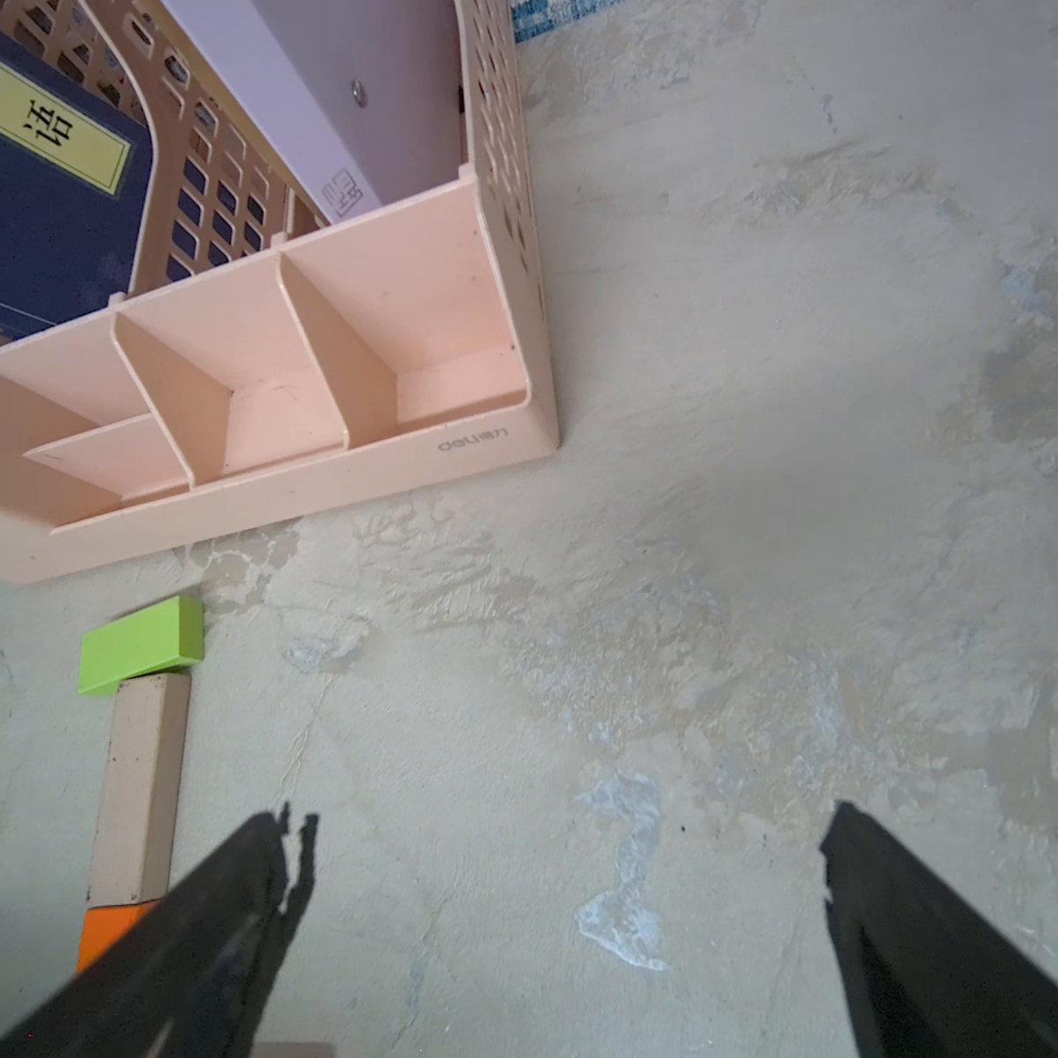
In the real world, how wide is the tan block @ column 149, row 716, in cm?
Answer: 3.4 cm
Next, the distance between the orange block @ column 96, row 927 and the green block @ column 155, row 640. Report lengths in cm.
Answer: 11.4 cm
